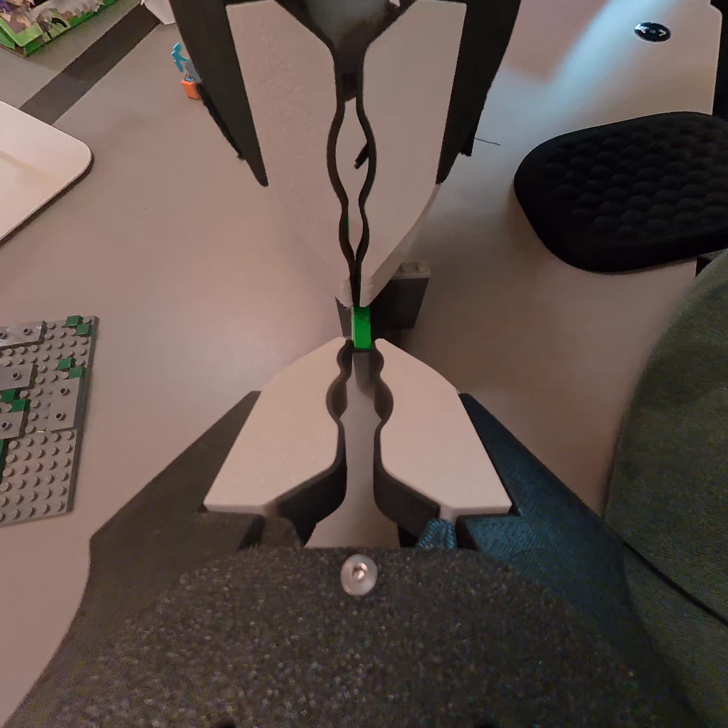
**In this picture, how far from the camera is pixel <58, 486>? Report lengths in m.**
0.179m

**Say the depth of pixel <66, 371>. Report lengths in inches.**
8.0in

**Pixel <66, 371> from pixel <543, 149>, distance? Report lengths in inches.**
15.2in

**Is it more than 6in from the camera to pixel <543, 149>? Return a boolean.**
true

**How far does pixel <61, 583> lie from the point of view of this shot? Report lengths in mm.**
166mm

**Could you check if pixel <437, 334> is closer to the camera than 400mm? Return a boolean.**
true

